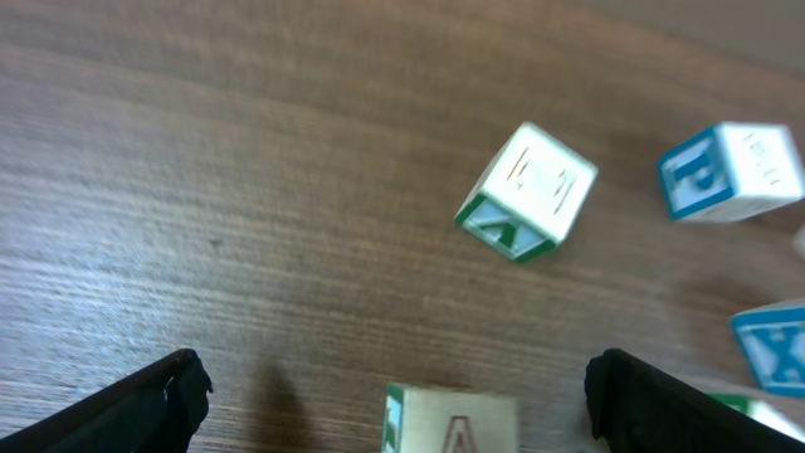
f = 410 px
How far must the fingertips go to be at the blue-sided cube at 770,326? 5.7 inches
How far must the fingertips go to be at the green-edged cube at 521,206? 2.5 inches
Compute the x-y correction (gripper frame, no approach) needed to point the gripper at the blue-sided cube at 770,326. right: 5.3 inches, then down: 1.0 inches
